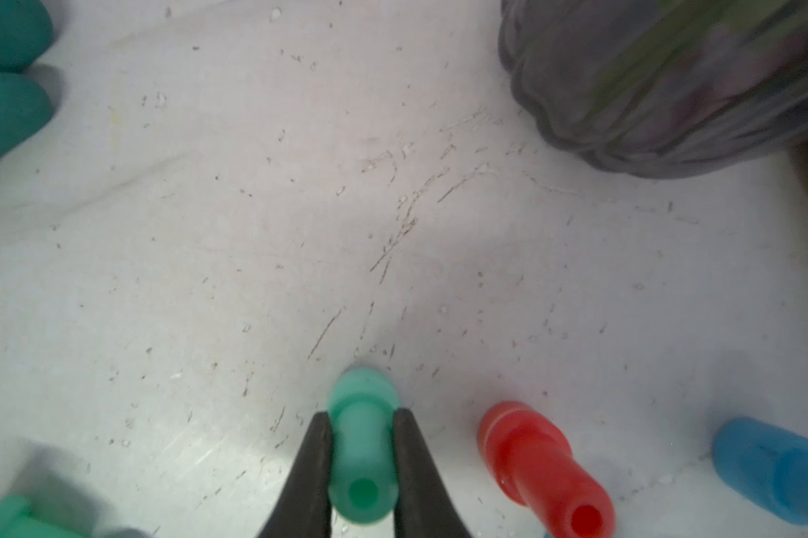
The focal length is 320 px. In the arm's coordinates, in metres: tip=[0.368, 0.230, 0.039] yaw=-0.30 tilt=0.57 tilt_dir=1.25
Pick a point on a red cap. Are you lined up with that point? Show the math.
Red cap: at (524, 448)
Going straight down, the gripper lands at: (361, 428)
Gap right in the picture ≈ 0.050 m
Gap up in the picture ≈ -0.006 m
Picture right, in the arm's axes = (cos(yaw), sin(yaw)) = (cos(-0.30), sin(-0.30)) = (0.955, -0.296)
Picture up, in the arm's axes = (-sin(yaw), cos(yaw)) = (0.296, 0.955)
Move = gap right × picture right + gap up × picture up = 0.050 × (0.955, -0.296) + (-0.006) × (0.296, 0.955) = (0.046, -0.021) m
Goal = tip + move = (0.368, 0.230) + (0.046, -0.021) = (0.414, 0.209) m
Distance to move = √(0.046² + (-0.021)²) = 0.051 m
Lined up (within 0.02 m)? 0.051 ≥ 0.02, so no
